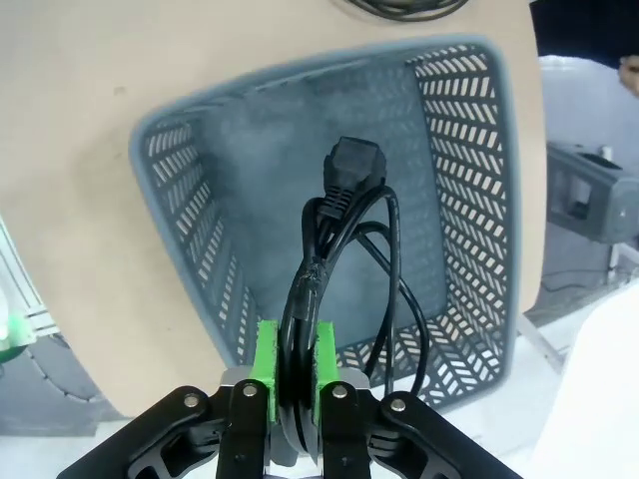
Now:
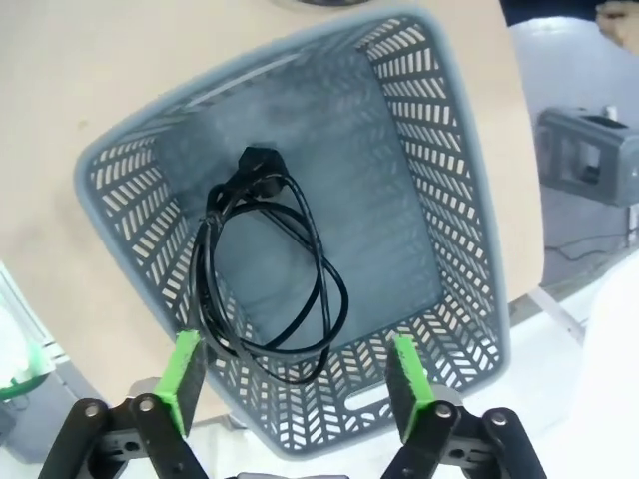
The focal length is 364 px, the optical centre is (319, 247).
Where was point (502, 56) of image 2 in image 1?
[532, 90]
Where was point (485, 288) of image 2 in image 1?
[498, 303]
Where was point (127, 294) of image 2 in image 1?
[136, 272]
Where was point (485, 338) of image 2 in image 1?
[487, 351]
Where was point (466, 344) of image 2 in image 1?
[467, 355]
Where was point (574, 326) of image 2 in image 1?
[551, 353]
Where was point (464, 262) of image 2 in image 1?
[479, 277]
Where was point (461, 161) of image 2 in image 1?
[499, 182]
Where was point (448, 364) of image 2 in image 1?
[450, 373]
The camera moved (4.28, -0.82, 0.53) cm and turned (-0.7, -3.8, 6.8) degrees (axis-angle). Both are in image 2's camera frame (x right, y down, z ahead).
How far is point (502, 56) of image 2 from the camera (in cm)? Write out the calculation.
Same point in image 1: (532, 90)
Lens distortion: too large to triangulate
Depth ~ 28.8 cm
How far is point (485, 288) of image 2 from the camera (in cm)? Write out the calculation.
Same point in image 1: (498, 303)
Lens distortion: too large to triangulate
Depth ~ 26.6 cm
